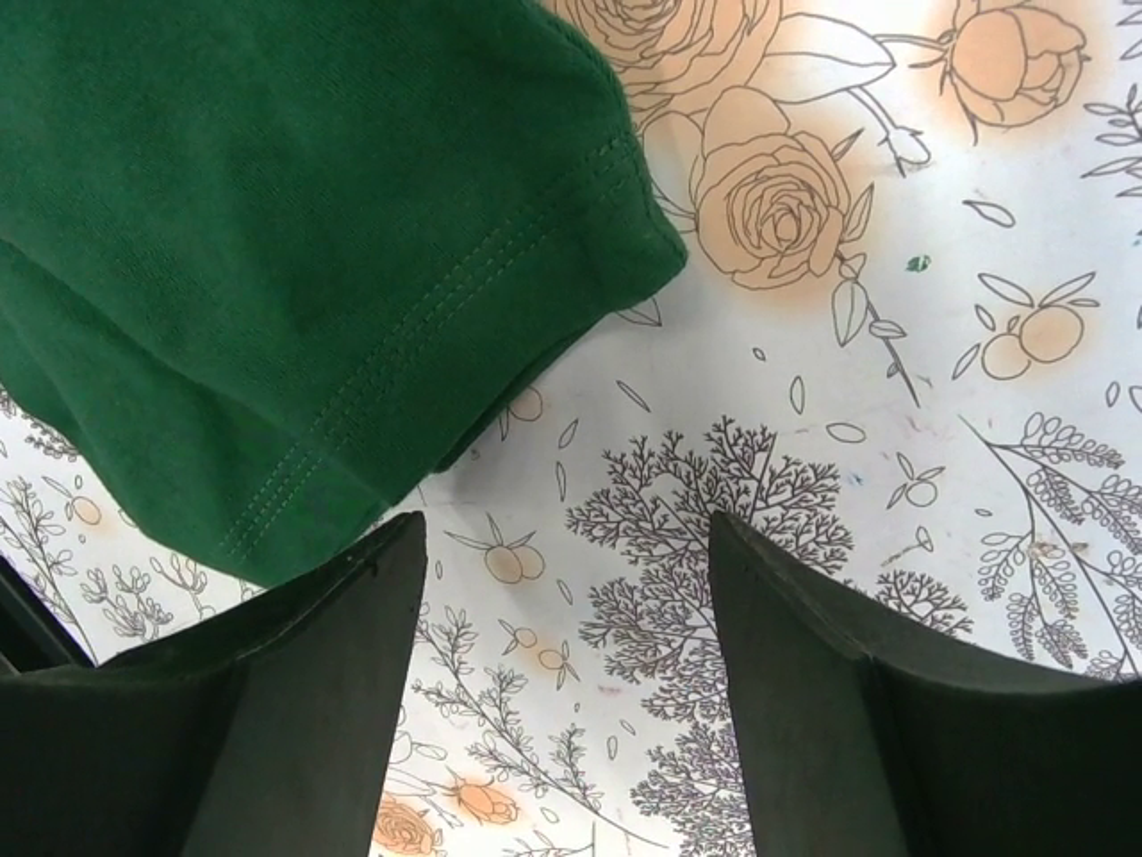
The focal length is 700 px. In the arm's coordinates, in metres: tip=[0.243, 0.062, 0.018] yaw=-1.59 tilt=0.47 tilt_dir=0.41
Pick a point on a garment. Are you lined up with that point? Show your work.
Garment: at (307, 231)
Going straight down, the gripper lands at: (574, 504)
Gap right in the image ≈ -0.041 m
Gap up in the image ≈ 0.062 m
Image right, in the arm's axes = (cos(yaw), sin(yaw)) = (cos(-1.59), sin(-1.59)) = (-0.019, -1.000)
Image up, in the arm's axes = (-sin(yaw), cos(yaw)) = (1.000, -0.019)
Move = gap right * image right + gap up * image up = -0.041 * (-0.019, -1.000) + 0.062 * (1.000, -0.019) = (0.063, 0.040) m
Target = tip + move = (0.243, 0.062) + (0.063, 0.040) = (0.306, 0.102) m
Length of the move = sqrt(0.063^2 + 0.040^2) = 0.075 m
Lined up (within 0.02 m)? 0.075 >= 0.02, so no
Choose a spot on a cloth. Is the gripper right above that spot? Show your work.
Cloth: at (976, 507)
Going straight down, the gripper lands at: (574, 504)
Gap right in the image ≈ 0.081 m
Gap up in the image ≈ 0.011 m
Image right, in the arm's axes = (cos(yaw), sin(yaw)) = (cos(-1.59), sin(-1.59)) = (-0.019, -1.000)
Image up, in the arm's axes = (-sin(yaw), cos(yaw)) = (1.000, -0.019)
Move = gap right * image right + gap up * image up = 0.081 * (-0.019, -1.000) + 0.011 * (1.000, -0.019) = (0.009, -0.081) m
Target = tip + move = (0.243, 0.062) + (0.009, -0.081) = (0.252, -0.019) m
Length of the move = sqrt(0.009^2 + (-0.081)^2) = 0.081 m
Lined up (within 0.02 m)? 0.081 >= 0.02, so no
